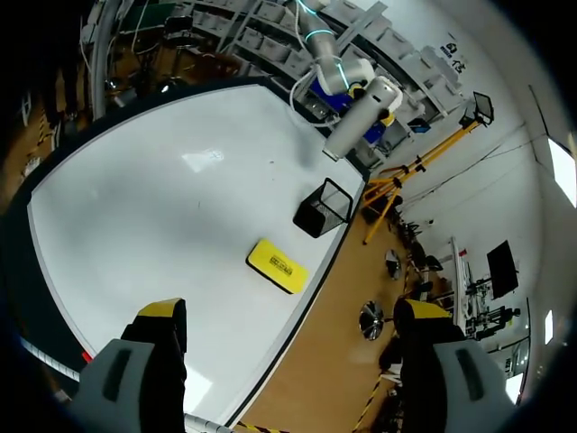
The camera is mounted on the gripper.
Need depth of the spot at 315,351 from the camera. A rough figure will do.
108 cm.

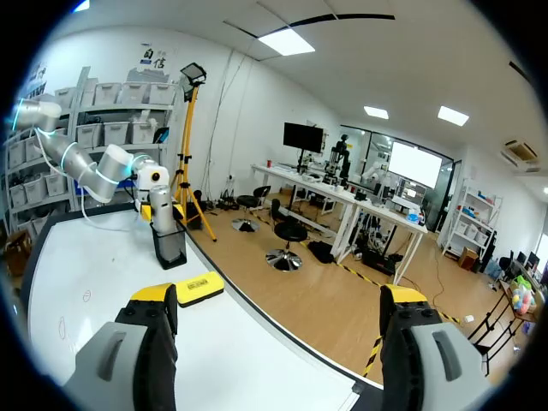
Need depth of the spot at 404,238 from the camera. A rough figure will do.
312 cm.

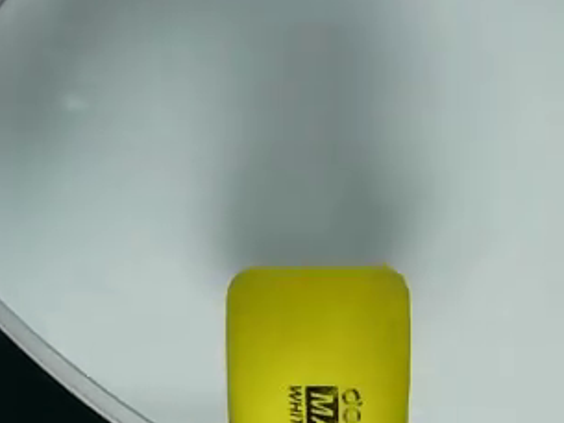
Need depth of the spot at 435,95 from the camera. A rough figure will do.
20 cm.

